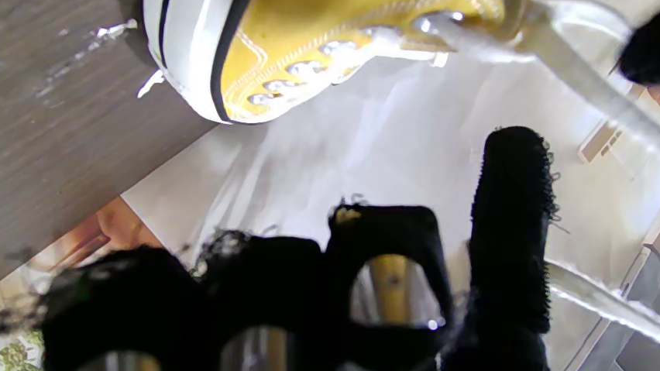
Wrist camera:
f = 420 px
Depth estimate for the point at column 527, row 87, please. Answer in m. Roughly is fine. 0.61m
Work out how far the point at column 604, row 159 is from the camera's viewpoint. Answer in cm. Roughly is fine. 67cm
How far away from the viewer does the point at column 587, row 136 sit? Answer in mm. 655mm
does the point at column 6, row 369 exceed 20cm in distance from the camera yes
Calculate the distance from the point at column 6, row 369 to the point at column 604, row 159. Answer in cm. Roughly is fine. 81cm
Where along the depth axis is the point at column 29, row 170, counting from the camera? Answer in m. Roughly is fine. 0.21m
